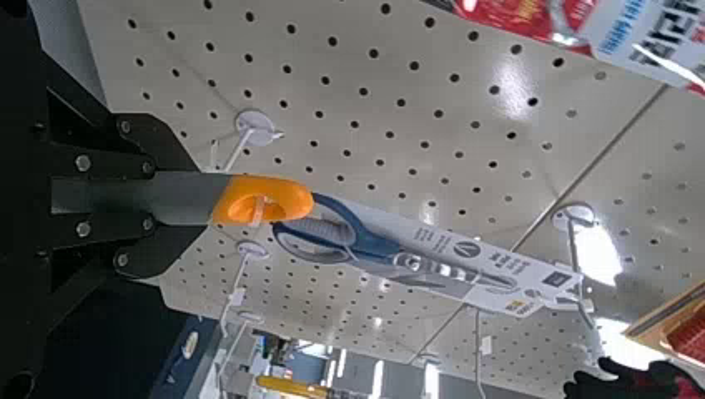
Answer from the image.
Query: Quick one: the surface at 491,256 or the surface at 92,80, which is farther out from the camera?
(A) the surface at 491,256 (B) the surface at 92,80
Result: B
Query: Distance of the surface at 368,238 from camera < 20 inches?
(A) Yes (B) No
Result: A
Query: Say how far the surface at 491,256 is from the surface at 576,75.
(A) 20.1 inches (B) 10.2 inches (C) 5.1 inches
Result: C
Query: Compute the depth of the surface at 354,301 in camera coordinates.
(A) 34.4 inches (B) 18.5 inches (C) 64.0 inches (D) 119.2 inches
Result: B
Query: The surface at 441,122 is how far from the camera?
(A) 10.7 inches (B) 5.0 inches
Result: A
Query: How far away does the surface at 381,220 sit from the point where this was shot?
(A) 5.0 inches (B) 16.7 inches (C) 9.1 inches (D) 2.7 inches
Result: C
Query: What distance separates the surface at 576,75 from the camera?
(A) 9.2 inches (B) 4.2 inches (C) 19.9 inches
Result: A
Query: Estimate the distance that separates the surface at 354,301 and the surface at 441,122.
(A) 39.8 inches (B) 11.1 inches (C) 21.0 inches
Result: B
